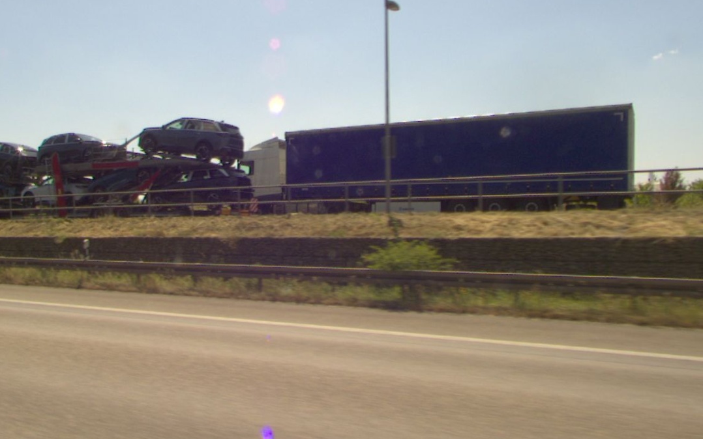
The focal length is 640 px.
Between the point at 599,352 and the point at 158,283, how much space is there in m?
11.2

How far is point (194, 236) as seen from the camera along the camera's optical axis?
20.1m

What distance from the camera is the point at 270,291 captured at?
15159 millimetres

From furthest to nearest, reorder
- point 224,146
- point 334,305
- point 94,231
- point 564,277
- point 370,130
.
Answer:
point 370,130 → point 224,146 → point 94,231 → point 564,277 → point 334,305

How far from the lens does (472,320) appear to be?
473 inches

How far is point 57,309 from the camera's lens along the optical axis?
40.9ft

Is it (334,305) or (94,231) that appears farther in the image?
(94,231)

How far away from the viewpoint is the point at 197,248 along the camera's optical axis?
19645 millimetres

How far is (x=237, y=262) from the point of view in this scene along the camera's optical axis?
747 inches

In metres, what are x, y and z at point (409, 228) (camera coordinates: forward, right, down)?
(17.49, 1.52, 0.24)

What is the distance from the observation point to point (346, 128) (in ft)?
90.7

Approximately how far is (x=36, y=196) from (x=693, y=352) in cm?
2797

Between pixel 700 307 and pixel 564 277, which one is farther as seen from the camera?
pixel 564 277

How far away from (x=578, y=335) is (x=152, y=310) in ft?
25.3

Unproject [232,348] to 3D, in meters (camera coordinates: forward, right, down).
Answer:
(8.54, -1.62, 1.68)

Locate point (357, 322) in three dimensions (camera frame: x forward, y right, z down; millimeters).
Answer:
(11316, 67, 1740)

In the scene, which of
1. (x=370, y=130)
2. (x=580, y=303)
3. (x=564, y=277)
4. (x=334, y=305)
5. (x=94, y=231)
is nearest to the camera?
(x=580, y=303)

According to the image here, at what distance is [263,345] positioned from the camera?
876cm

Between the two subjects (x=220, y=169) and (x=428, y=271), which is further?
(x=220, y=169)

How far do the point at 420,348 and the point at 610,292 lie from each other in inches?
192

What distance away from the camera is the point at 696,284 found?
11561 millimetres

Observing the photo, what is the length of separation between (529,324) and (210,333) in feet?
18.1

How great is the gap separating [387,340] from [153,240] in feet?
42.4
